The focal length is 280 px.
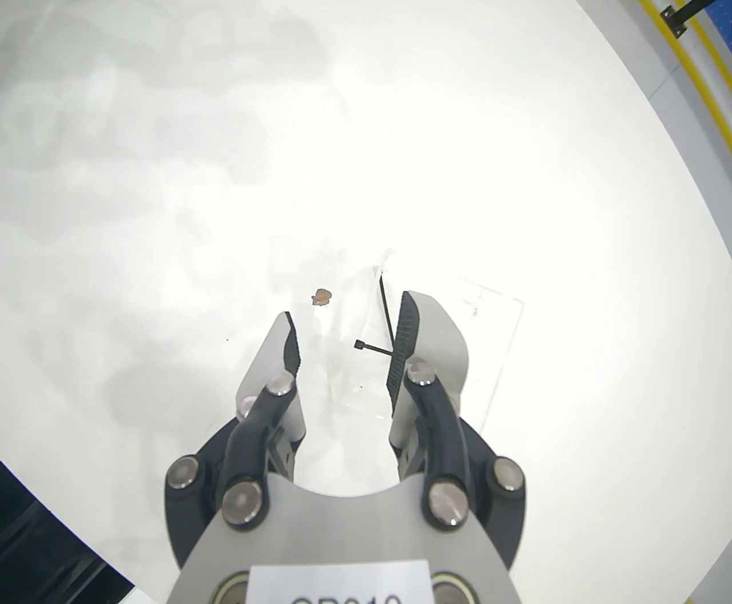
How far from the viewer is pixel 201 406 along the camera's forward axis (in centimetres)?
18.2

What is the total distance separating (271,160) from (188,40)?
10.1cm

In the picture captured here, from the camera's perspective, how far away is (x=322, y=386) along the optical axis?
19.3 centimetres

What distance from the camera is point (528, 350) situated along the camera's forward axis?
0.214 m

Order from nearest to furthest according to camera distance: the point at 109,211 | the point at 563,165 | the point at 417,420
the point at 417,420 → the point at 109,211 → the point at 563,165

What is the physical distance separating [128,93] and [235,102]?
71 millimetres

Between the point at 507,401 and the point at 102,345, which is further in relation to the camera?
the point at 507,401

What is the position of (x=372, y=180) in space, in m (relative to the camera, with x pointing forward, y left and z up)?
(0.195, -0.011, 0.082)

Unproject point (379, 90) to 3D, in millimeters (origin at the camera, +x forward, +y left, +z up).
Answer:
(194, -18, 149)

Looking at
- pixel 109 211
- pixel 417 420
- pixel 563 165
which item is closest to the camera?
pixel 417 420

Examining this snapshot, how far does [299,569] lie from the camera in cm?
4.7

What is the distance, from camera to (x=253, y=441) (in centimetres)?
6.8

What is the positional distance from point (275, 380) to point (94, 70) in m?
0.248

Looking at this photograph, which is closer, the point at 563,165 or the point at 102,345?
the point at 102,345

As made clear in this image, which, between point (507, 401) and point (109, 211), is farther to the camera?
point (507, 401)

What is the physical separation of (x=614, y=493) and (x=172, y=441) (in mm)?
371

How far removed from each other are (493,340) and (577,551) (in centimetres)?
21.8

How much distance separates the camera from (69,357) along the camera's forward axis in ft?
0.558

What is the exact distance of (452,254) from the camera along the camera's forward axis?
0.668ft

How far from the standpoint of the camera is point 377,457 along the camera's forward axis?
0.199 meters

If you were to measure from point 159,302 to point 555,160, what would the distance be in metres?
0.313

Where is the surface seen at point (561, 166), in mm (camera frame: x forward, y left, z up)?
(215, -168, 106)

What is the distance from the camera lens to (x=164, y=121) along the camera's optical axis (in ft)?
0.578
